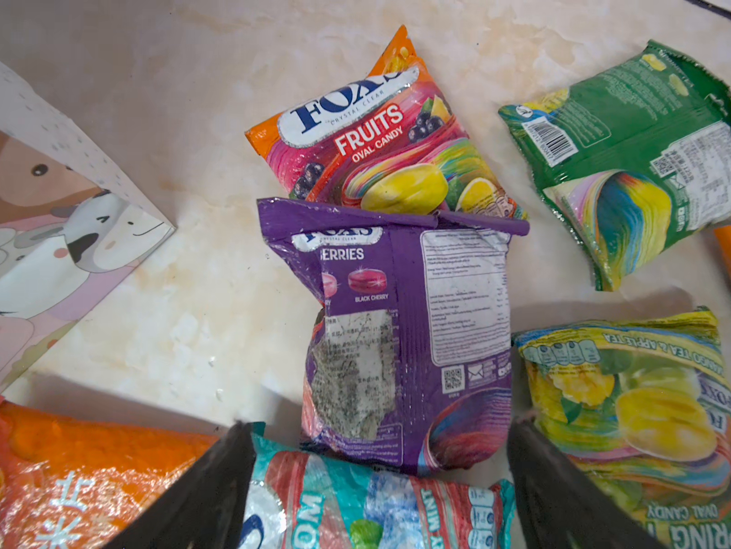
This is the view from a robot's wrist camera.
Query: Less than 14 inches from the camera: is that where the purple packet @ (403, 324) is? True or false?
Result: True.
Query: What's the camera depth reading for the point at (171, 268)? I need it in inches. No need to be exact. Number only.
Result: 8
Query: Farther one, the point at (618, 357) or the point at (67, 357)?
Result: point at (67, 357)
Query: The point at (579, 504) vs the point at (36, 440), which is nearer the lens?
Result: point at (579, 504)
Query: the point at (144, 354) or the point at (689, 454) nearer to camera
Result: point at (689, 454)
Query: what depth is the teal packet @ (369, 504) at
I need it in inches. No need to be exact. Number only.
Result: 6
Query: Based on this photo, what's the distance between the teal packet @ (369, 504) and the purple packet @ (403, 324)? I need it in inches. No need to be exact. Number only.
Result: 3
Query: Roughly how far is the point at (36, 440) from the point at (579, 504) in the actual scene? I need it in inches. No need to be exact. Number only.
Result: 9
